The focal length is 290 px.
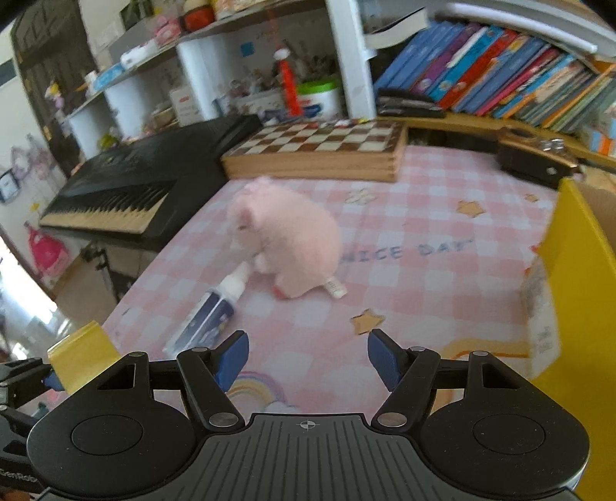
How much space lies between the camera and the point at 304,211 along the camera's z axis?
230 mm

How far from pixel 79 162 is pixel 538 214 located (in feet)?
7.204

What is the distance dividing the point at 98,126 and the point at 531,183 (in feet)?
4.946

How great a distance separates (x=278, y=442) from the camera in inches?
1.90

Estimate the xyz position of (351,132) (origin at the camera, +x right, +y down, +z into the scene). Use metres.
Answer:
(0.064, -0.206, 0.408)

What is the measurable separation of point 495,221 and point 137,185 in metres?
0.650

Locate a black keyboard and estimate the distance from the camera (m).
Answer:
(139, 177), 0.535 m

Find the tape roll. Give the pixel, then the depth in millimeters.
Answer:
(79,357), 117 millimeters

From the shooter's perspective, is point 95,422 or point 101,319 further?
point 101,319

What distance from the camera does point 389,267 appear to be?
26.6cm

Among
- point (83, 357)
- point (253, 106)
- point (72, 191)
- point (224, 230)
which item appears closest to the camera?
point (83, 357)

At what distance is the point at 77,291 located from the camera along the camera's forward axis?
1.622 metres

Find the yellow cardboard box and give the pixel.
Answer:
(578,270)

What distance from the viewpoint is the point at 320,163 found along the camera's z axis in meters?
0.390

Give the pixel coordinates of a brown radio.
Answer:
(535, 160)

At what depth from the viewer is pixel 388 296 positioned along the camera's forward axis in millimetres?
243

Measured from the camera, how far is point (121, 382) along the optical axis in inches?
2.62

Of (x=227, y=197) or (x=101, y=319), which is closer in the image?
(x=227, y=197)

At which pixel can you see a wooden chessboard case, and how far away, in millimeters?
(320, 148), 383 millimeters

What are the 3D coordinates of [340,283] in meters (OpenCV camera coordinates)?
(0.027, 0.015, 0.257)

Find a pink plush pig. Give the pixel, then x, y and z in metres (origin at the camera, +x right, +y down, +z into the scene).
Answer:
(287, 239), at (-0.017, -0.021, 0.223)

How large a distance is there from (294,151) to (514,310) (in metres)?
0.346

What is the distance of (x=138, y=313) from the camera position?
289 millimetres
